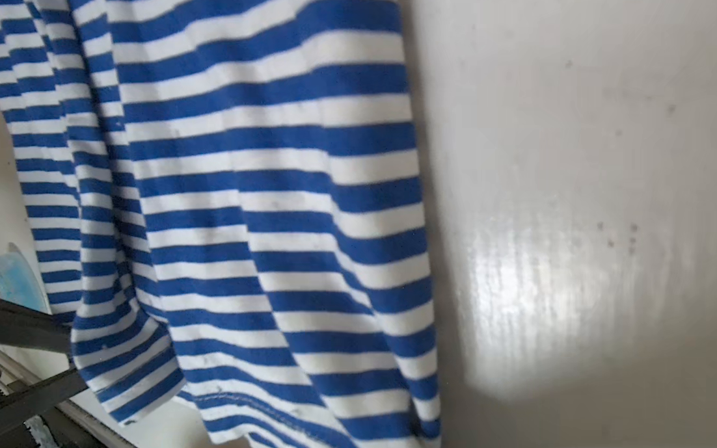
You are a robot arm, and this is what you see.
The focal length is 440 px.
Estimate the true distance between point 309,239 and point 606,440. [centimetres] approximately 7 cm
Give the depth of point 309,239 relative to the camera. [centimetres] approximately 10 cm
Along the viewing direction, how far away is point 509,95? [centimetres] approximately 7 cm
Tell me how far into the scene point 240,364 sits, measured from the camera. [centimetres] approximately 14 cm
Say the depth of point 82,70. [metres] approximately 0.16 m
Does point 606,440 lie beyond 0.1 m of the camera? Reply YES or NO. NO
